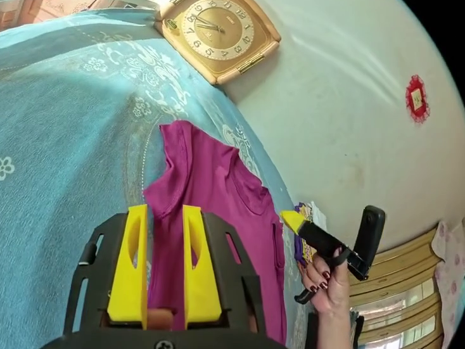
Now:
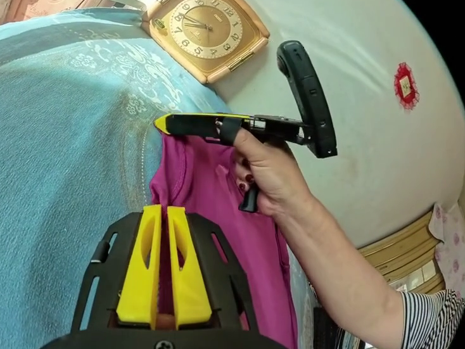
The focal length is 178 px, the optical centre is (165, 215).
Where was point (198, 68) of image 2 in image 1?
[208, 69]
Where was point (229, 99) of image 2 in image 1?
[239, 101]
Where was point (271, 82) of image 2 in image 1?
[281, 86]
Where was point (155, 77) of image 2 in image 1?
[163, 79]
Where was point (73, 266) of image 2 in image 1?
[76, 247]
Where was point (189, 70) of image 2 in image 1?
[200, 71]
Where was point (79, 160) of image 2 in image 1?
[87, 159]
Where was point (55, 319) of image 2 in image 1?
[57, 289]
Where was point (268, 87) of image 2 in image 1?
[278, 90]
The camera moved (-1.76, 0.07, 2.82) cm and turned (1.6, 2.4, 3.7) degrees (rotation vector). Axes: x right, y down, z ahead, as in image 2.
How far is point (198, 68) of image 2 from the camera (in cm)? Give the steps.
Match in image 1: (208, 69)
Lens distortion: too large to triangulate
Depth: about 55.8 cm
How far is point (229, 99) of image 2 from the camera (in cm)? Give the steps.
Match in image 1: (239, 101)
Lens distortion: too large to triangulate
Depth: about 71.2 cm
